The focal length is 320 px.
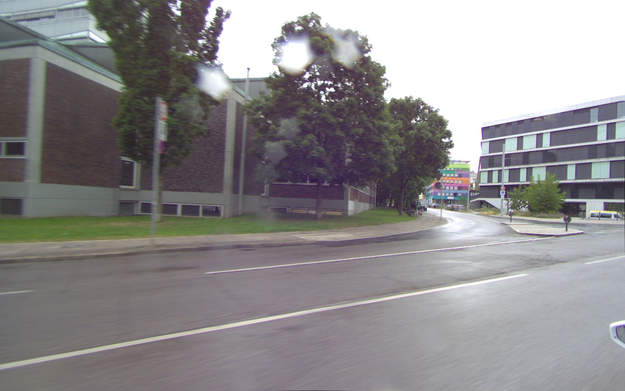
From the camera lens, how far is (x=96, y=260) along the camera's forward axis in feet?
27.4

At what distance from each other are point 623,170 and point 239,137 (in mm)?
69236

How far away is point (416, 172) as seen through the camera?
1322 inches

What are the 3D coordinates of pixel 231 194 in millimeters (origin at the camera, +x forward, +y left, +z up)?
(21934, 5715, 253)

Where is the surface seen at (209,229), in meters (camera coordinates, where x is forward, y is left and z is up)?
(13.50, 4.46, -1.27)

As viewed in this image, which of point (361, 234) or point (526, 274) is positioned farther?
point (361, 234)

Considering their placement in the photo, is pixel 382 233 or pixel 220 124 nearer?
pixel 382 233

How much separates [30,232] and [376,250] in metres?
11.8

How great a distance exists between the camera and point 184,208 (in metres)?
22.3

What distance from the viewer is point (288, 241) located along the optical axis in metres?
12.1

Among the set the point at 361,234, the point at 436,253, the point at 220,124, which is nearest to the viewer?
the point at 436,253

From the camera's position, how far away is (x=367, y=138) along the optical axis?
1908 centimetres

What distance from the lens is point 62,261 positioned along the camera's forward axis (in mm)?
8201

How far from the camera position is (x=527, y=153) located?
72847 millimetres

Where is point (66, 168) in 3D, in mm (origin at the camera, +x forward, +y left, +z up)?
(18042, 13969, 1571)

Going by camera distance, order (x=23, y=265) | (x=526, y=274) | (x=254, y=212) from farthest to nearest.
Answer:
(x=254, y=212) → (x=23, y=265) → (x=526, y=274)

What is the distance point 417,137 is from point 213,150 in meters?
16.3

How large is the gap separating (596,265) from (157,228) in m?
14.6

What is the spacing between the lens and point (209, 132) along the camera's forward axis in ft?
71.5

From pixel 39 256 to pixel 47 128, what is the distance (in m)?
12.4

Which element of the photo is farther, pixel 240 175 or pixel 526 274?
pixel 240 175

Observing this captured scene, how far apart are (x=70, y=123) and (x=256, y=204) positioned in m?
13.0

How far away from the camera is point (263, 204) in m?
28.0
